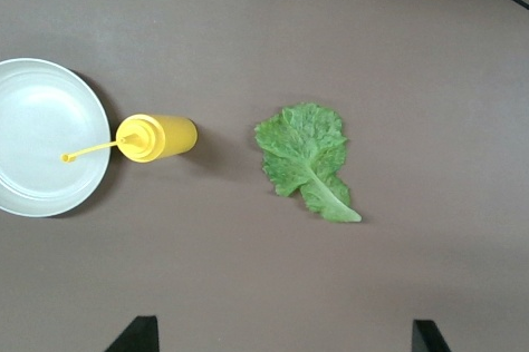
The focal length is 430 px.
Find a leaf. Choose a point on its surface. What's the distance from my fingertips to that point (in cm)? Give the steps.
Where the fingertips would meet: at (289, 329), depth ~ 16.4 cm
Leaf: at (300, 139), depth ~ 54.9 cm
Forward = object depth - fingertip depth = 54.9 - 16.4 = 38.5 cm
Right of the fingertips ~ -1.1 cm
Down from the fingertips ~ -10.1 cm
Straight-line distance = sqrt(forward**2 + right**2 + down**2) = sqrt(38.5**2 + (-1.1)**2 + (-10.1)**2) = 39.8 cm
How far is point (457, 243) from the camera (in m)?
0.584
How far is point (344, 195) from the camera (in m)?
0.563
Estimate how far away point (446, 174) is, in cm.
57.4
